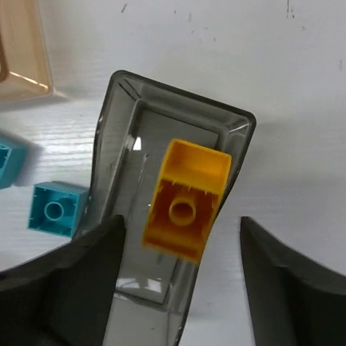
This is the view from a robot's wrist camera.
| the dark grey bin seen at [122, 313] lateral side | left |
